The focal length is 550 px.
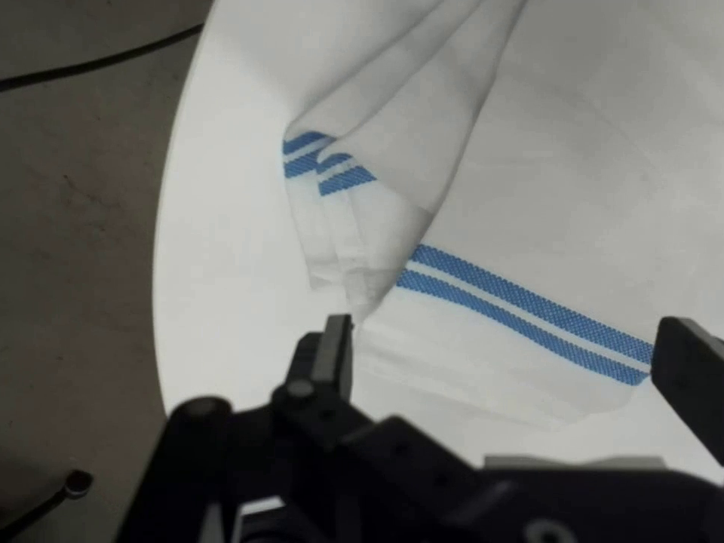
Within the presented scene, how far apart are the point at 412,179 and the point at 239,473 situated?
0.565 feet

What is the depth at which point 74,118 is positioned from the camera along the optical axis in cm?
113.2

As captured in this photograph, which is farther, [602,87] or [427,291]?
[427,291]

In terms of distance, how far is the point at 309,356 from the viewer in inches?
5.39

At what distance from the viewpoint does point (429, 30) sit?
0.765 ft

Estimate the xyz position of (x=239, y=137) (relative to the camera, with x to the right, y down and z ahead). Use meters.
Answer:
(-0.059, -0.065, 0.274)

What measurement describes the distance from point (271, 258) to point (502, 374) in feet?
0.460

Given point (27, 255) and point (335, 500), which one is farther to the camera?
point (27, 255)

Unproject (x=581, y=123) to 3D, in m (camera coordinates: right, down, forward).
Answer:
(0.092, -0.063, 0.228)

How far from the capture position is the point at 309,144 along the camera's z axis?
0.850 feet

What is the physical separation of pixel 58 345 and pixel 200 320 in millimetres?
1263

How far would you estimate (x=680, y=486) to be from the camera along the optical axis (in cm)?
8.9

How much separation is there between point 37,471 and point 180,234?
1659 millimetres

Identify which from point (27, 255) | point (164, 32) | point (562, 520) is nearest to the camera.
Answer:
point (562, 520)

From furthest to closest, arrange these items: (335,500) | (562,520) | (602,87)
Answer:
(602,87)
(335,500)
(562,520)

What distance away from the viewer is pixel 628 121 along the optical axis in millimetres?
225

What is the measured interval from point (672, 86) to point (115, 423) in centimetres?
157.2

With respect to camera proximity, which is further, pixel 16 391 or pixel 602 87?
pixel 16 391

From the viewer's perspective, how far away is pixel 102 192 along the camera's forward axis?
3.946ft

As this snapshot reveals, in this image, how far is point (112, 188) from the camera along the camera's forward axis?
3.918 feet

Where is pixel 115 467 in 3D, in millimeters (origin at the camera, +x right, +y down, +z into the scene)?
(-680, 543, 1581)

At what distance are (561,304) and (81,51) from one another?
1.083 m

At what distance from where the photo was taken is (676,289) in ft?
0.837
